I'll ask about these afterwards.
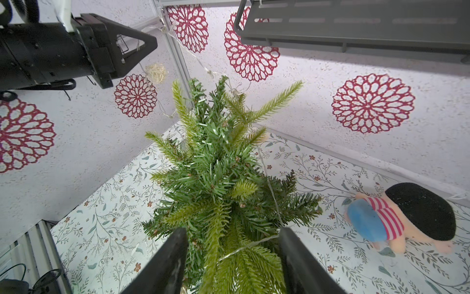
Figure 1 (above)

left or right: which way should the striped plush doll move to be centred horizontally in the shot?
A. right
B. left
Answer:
B
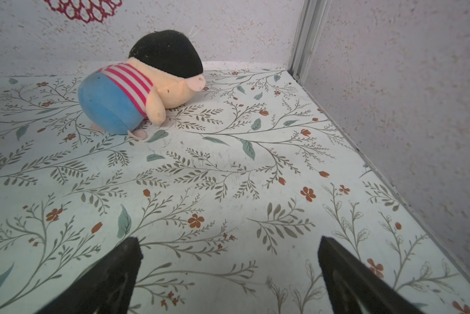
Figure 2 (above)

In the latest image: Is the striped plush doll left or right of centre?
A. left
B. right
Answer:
A
